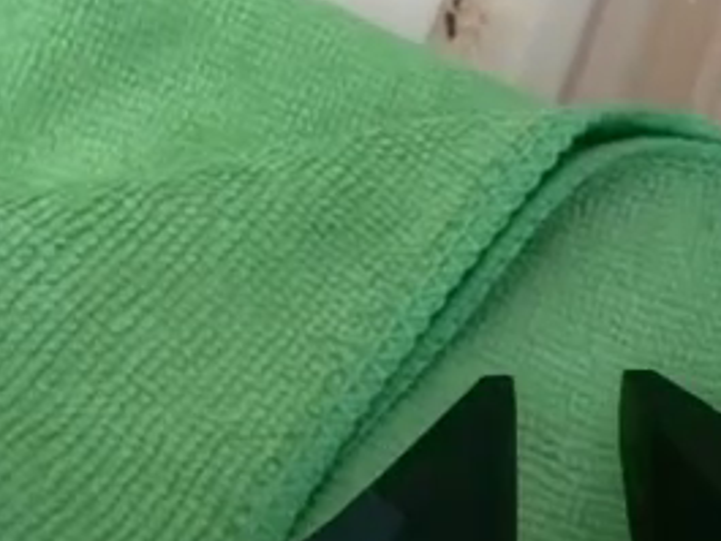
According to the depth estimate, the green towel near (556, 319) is 12.7 centimetres from the camera.
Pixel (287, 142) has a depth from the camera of 13.8 centimetres.
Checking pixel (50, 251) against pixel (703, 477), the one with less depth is pixel (703, 477).
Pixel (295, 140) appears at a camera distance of 13.9 centimetres.
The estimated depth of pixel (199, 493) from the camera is 11.2 centimetres.
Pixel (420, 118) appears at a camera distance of 14.1 centimetres.
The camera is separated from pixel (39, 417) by 11.3 centimetres.
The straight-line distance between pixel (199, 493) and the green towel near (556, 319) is 5.4 centimetres.
